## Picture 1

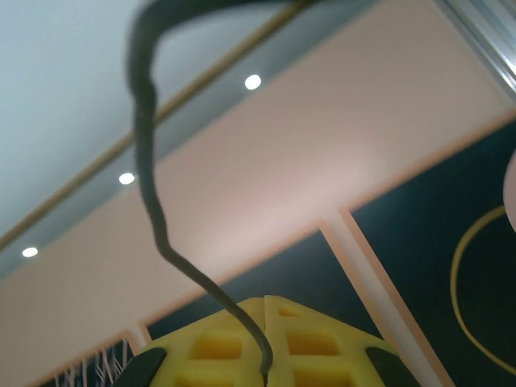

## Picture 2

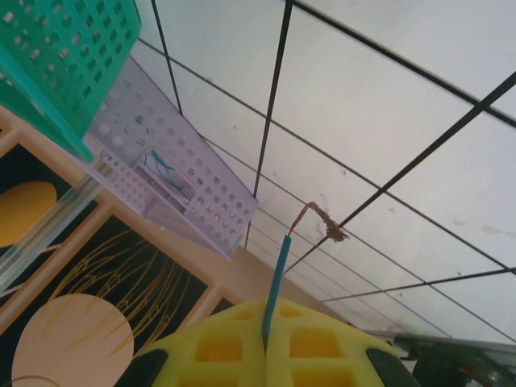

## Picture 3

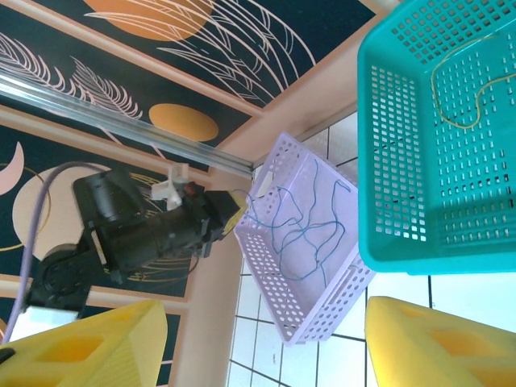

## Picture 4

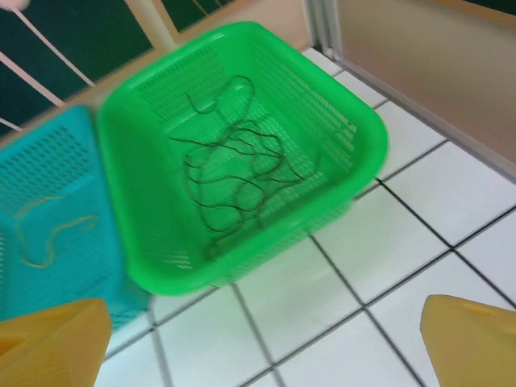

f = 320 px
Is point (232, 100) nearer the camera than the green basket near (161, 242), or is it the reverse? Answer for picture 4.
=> It's the green basket near (161, 242).
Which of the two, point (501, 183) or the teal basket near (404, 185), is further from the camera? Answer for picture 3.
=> The teal basket near (404, 185), it's more distant.
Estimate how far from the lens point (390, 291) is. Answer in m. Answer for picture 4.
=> About 0.293 meters.
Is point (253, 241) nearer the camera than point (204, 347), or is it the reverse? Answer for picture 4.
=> That's point (253, 241).
